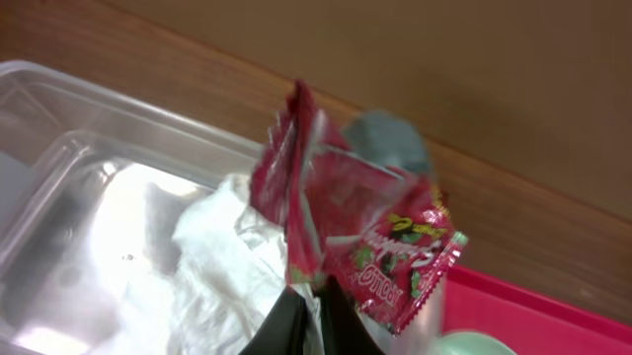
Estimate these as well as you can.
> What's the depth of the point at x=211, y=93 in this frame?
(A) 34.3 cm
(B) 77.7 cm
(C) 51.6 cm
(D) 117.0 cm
(A) 34.3 cm
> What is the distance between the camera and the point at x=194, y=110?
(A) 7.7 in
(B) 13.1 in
(B) 13.1 in
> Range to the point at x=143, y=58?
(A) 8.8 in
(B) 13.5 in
(B) 13.5 in
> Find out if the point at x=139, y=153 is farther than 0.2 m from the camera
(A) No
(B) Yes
(B) Yes
